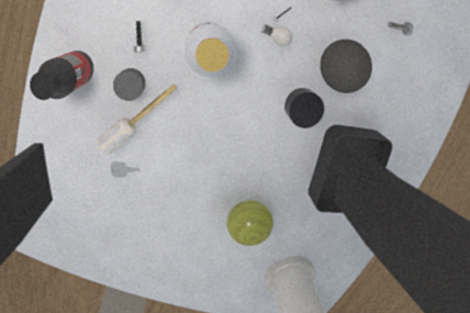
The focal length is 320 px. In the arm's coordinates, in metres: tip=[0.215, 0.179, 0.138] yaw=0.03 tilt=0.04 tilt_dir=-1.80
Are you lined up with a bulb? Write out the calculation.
Bulb: pixel (278, 34)
Spot straight below the gripper: (196, 67)
Error right in the picture: about 0.096 m
Error up in the picture: about 0.030 m
Picture right, in the arm's axes = (cos(yaw), sin(yaw)) = (cos(0.03), sin(0.03)) = (1.000, 0.030)
Picture up, in the arm's axes = (-sin(yaw), cos(yaw)) = (-0.030, 1.000)
Move = error right * picture right + error up * picture up = 0.096 * (1.000, 0.030) + 0.030 * (-0.030, 1.000) = (0.095, 0.033) m
New position = tip + move = (0.215, 0.179) + (0.095, 0.033) = (0.310, 0.212) m
Length of the move = sqrt(0.095^2 + 0.033^2) = 0.101 m
Lined up (within 0.02 m)? 0.101 >= 0.02, so no
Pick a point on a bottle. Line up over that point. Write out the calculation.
Bottle: pixel (210, 49)
Spot straight below the gripper: (196, 67)
Error right in the picture: about 0.012 m
Error up in the picture: about 0.020 m
Picture right, in the arm's axes = (cos(yaw), sin(yaw)) = (cos(0.03), sin(0.03)) = (1.000, 0.030)
Picture up, in the arm's axes = (-sin(yaw), cos(yaw)) = (-0.030, 1.000)
Move = error right * picture right + error up * picture up = 0.012 * (1.000, 0.030) + 0.020 * (-0.030, 1.000) = (0.011, 0.020) m
New position = tip + move = (0.215, 0.179) + (0.011, 0.020) = (0.226, 0.199) m
Length of the move = sqrt(0.011^2 + 0.020^2) = 0.023 m
Lined up before the move (within 0.02 m)? 0.023 >= 0.02, so no
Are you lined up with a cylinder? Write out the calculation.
Cylinder: pixel (129, 84)
Spot straight below the gripper: (196, 67)
Error right in the picture: about -0.083 m
Error up in the picture: about -0.033 m
Picture right, in the arm's axes = (cos(yaw), sin(yaw)) = (cos(0.03), sin(0.03)) = (1.000, 0.030)
Picture up, in the arm's axes = (-sin(yaw), cos(yaw)) = (-0.030, 1.000)
Move = error right * picture right + error up * picture up = -0.083 * (1.000, 0.030) + (-0.033) * (-0.030, 1.000) = (-0.082, -0.035) m
New position = tip + move = (0.215, 0.179) + (-0.082, -0.035) = (0.133, 0.144) m
Length of the move = sqrt((-0.082)^2 + (-0.035)^2) = 0.089 m
Lined up (within 0.02 m)? 0.089 >= 0.02, so no
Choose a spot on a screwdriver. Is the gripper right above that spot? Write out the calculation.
Screwdriver: pixel (127, 126)
Spot straight below the gripper: (196, 67)
Error right in the picture: about -0.087 m
Error up in the picture: about -0.086 m
Picture right, in the arm's axes = (cos(yaw), sin(yaw)) = (cos(0.03), sin(0.03)) = (1.000, 0.030)
Picture up, in the arm's axes = (-sin(yaw), cos(yaw)) = (-0.030, 1.000)
Move = error right * picture right + error up * picture up = -0.087 * (1.000, 0.030) + (-0.086) * (-0.030, 1.000) = (-0.084, -0.089) m
New position = tip + move = (0.215, 0.179) + (-0.084, -0.089) = (0.131, 0.090) m
Length of the move = sqrt((-0.084)^2 + (-0.089)^2) = 0.122 m
Lined up (within 0.02 m)? 0.122 >= 0.02, so no
